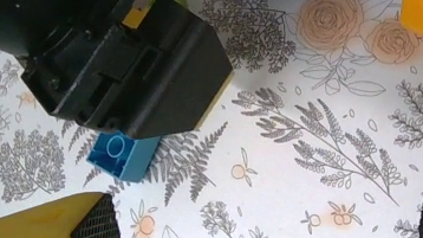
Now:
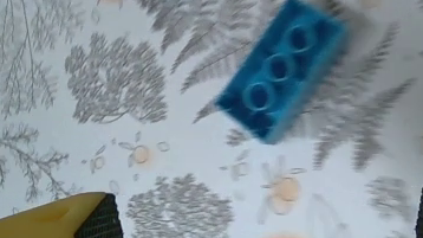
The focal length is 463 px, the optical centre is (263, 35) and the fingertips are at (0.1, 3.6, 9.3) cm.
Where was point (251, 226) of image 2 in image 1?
out of view
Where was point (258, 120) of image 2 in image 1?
[118, 166]
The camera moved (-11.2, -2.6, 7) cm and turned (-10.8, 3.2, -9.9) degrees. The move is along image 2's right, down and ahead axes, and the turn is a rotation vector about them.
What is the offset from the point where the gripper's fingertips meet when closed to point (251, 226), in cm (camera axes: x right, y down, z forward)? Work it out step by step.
Same point in image 1: out of view, so can't triangulate
Depth ≈ 21.8 cm
Right of the camera = (x - centre x) * depth / focal length = (251 - 263) * 21.8 / 463 = -0.6 cm
Down from the camera = (y - centre y) * depth / focal length = (226 - 35) * 21.8 / 463 = 9.0 cm
Offset = (right, down, depth) - fingertips = (-0.6, 9.0, 21.8) - (0.1, 3.6, 9.3) = (-0.7, 5.4, 12.5) cm
Between the fingers? no
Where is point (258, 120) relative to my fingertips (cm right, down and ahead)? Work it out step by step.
Same point in image 1: (118, 166)
Lens distortion: small
Corrected for the turn = (118, 166) rotated by (10.8, -3.2, 9.9) degrees = (81, 49)
Parallax in x = 81 - 258 = -177 px
Pixels from centre = 81 - 263 = -182 px
Depth = (focal length * move right - pixels from centre * move ahead) / parallax = (463 * (-11.2) - (-182) * 7) / (-177) = (-5185.6 - (-1274)) / (-177) = -3911.6 / (-177) = 22.1 cm
Right of the camera = (x - centre x) * depth / focal length = (258 - 263) * 22.1 / 463 = -0.2 cm
Down from the camera = (y - centre y) * depth / focal length = (120 - 35) * 22.1 / 463 = 4.1 cm
Offset = (right, down, depth) - fingertips = (-0.2, 4.1, 22.1) - (0.1, 3.6, 9.3) = (-0.3, 0.5, 12.8) cm
Between the fingers? no
